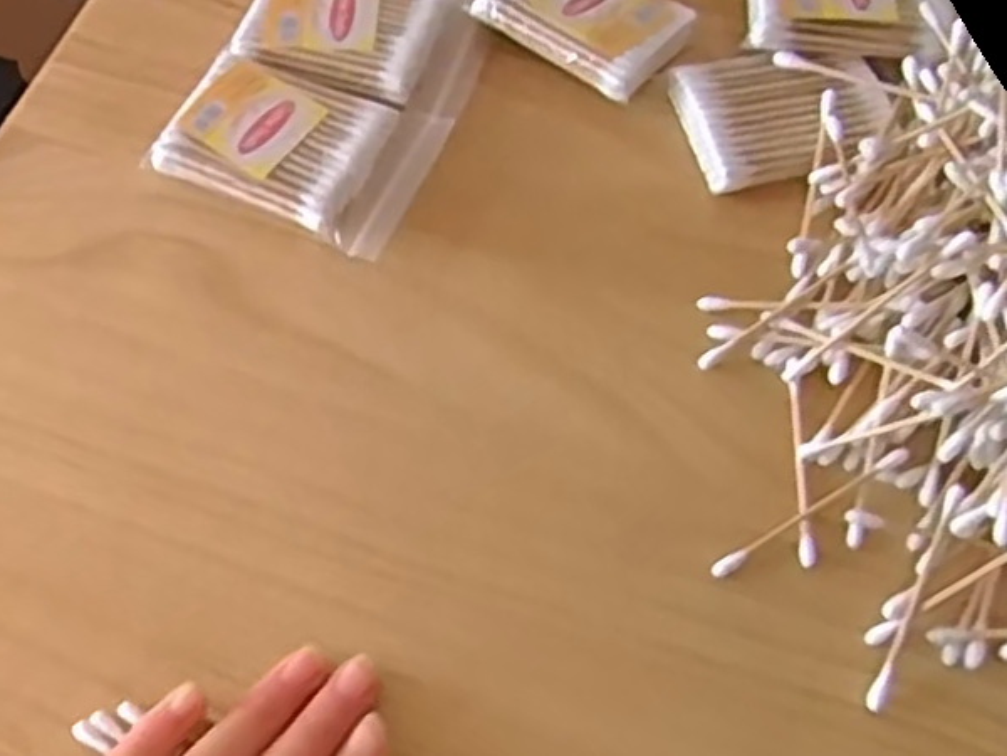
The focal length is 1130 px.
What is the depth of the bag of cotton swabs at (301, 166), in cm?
41.5
